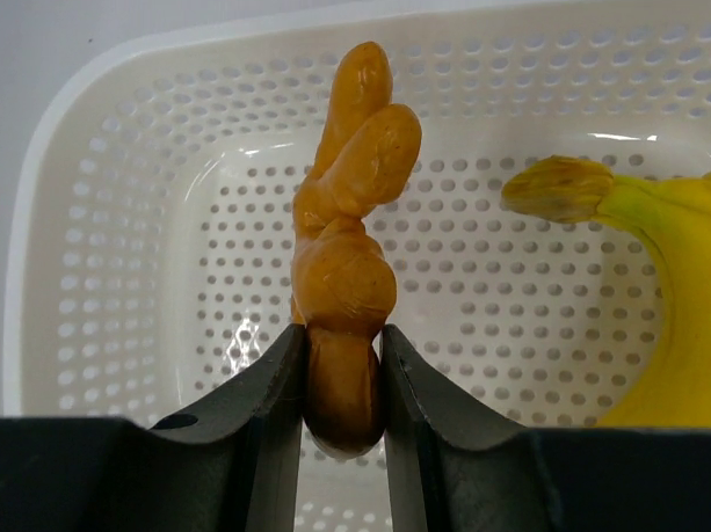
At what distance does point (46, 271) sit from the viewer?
21.4cm

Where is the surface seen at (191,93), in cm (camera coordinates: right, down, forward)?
(-8.0, -8.5, 22.3)

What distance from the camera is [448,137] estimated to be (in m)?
0.237

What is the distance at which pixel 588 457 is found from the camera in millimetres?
32

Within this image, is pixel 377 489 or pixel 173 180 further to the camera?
pixel 173 180

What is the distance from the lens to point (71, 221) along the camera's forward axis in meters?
0.225

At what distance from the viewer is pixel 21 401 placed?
19.9cm

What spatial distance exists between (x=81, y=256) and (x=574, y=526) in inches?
9.99

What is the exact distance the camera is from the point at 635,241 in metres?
0.215

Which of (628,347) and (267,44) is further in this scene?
(628,347)

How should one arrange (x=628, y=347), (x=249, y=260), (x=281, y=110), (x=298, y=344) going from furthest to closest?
1. (x=249, y=260)
2. (x=281, y=110)
3. (x=628, y=347)
4. (x=298, y=344)

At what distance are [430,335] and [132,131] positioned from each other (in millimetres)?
188

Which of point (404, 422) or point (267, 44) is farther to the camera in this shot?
point (267, 44)

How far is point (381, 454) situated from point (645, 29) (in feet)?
0.728

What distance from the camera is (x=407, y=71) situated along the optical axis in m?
0.197

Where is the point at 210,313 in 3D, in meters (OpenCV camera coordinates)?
(-0.086, 0.028, 0.268)

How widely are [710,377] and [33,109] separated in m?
0.408

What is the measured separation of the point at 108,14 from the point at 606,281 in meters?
0.346

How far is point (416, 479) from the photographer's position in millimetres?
68

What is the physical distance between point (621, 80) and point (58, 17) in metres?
0.353

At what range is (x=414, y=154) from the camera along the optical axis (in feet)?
0.436

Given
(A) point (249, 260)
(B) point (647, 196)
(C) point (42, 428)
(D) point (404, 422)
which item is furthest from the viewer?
(A) point (249, 260)

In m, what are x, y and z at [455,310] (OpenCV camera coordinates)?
(0.051, 0.023, 0.234)
